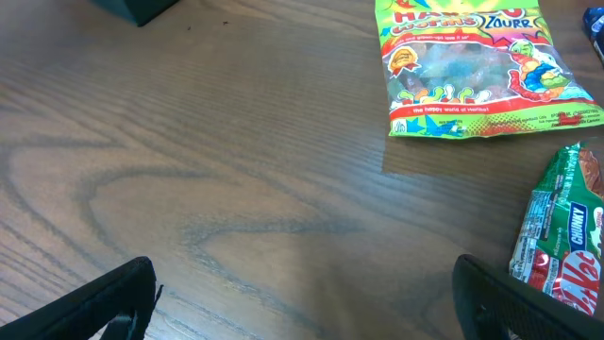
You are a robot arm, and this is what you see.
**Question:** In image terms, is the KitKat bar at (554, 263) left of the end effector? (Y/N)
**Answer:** N

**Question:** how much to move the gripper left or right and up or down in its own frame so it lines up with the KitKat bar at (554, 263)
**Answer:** right by 13.0 cm; down by 3.7 cm

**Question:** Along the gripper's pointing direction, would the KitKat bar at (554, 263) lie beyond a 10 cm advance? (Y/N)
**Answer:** N

